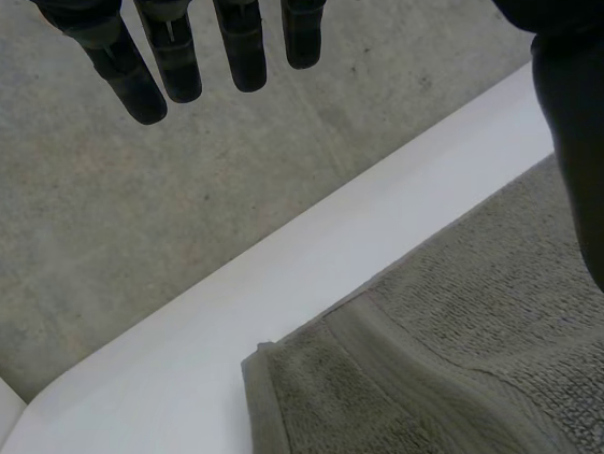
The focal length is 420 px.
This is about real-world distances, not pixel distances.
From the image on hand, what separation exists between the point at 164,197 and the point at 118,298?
0.159 metres

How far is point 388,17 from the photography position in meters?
0.690

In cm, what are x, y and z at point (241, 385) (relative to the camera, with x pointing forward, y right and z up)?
(30.9, -4.4, -11.6)

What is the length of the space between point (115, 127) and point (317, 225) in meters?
0.307

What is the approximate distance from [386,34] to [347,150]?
201 millimetres

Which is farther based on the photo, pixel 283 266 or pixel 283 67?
pixel 283 67

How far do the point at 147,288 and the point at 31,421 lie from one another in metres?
0.205

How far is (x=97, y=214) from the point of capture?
0.588 metres

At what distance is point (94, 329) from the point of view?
1.978ft

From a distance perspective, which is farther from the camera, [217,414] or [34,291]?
[34,291]

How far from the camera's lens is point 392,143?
2.352ft

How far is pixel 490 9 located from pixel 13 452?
0.947m

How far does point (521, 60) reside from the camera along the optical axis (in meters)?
0.785

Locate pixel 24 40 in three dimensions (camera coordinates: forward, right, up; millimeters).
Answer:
(539, -350, 235)

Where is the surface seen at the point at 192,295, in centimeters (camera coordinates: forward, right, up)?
(59.3, -15.2, -9.5)

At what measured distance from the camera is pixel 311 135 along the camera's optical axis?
67.1cm

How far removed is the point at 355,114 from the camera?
0.691 m

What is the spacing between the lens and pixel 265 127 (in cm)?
64.8

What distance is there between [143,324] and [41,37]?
39.7 centimetres

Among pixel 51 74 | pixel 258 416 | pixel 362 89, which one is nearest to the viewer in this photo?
pixel 258 416

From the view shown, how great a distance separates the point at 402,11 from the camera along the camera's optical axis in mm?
696

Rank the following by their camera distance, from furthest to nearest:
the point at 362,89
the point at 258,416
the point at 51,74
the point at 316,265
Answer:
the point at 362,89 → the point at 51,74 → the point at 316,265 → the point at 258,416

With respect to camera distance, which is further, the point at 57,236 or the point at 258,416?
the point at 57,236
